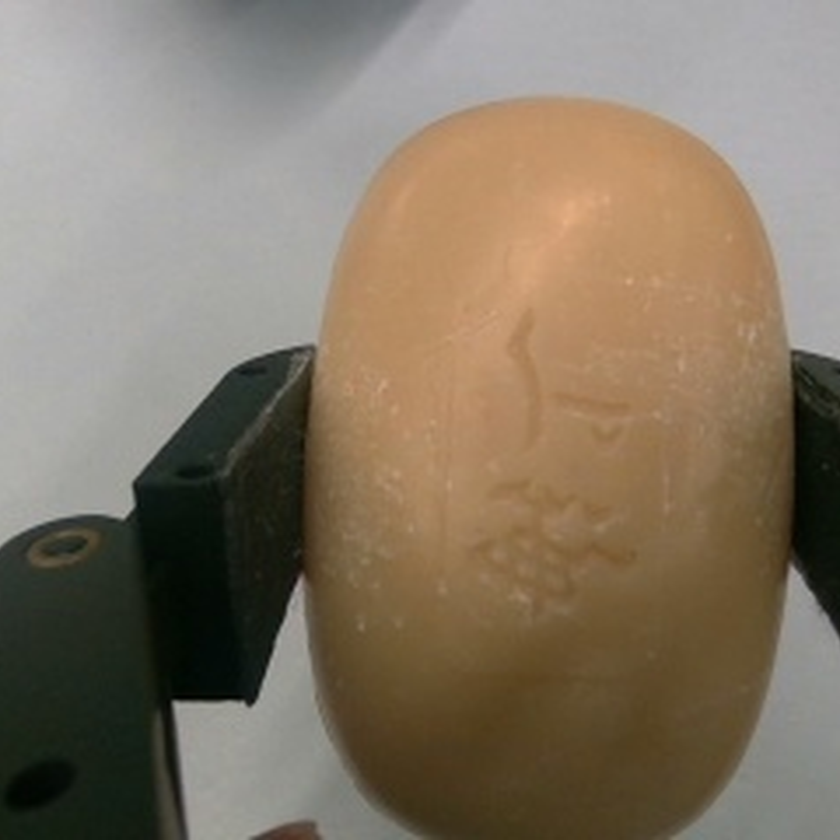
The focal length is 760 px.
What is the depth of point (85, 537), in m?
0.074
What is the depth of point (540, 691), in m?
0.081
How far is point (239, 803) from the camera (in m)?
0.167
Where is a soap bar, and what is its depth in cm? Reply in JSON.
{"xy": [547, 498], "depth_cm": 8.0}
